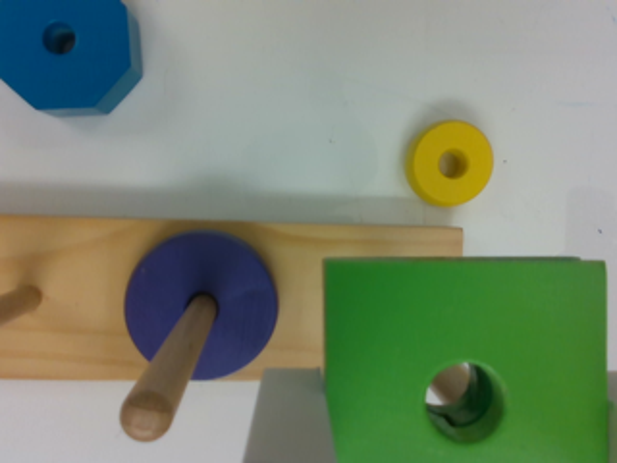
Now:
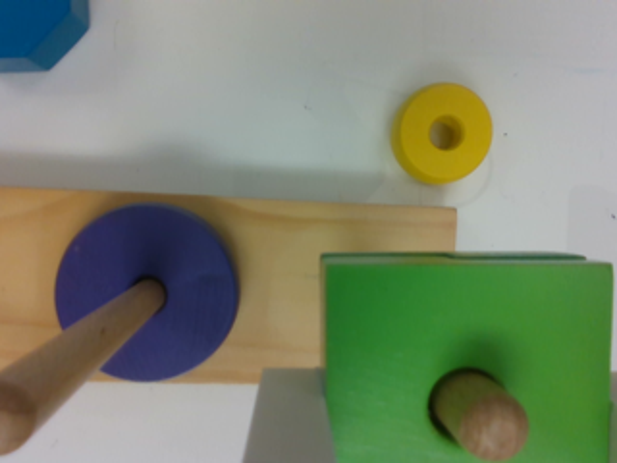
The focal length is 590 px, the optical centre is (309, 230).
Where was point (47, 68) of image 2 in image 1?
[107, 112]
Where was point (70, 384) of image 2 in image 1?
[183, 389]
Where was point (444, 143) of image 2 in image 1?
[451, 172]
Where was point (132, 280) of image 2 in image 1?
[189, 296]
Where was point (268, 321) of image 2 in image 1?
[302, 327]
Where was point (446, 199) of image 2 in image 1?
[453, 220]
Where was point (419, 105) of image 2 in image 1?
[429, 140]
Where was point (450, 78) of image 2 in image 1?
[455, 113]
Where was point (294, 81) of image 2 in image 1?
[320, 119]
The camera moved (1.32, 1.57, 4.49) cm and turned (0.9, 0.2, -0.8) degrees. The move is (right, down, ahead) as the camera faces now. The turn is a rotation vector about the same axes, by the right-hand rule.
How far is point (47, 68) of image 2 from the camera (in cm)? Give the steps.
In image 1: (107, 112)
Lens distortion: small
With the camera's turn undone = (107, 112) rotated by (-0.9, -0.2, 0.8) degrees = (107, 119)
Disparity in x = 107 - 47 = 60 px
Pixels from centre = 107 - 309 = -202 px
Depth = (focal length · move right - pixels from centre · move ahead) / disparity = (590 · 1.32 - (-202) · 4.49) / 60 = (778.8 - (-906.98)) / 60 = 1685.78 / 60 = 28.1 cm
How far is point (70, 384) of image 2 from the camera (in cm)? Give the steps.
In image 1: (183, 389)
Lens distortion: small
With the camera's turn undone = (183, 389) rotated by (-0.9, -0.2, 0.8) degrees = (178, 397)
Disparity in x = 178 - 70 = 108 px
Pixels from centre = 178 - 309 = -131 px
Depth = (focal length · move right - pixels from centre · move ahead) / disparity = (590 · 1.32 - (-131) · 4.49) / 108 = (778.8 - (-588.19)) / 108 = 1366.99 / 108 = 12.7 cm
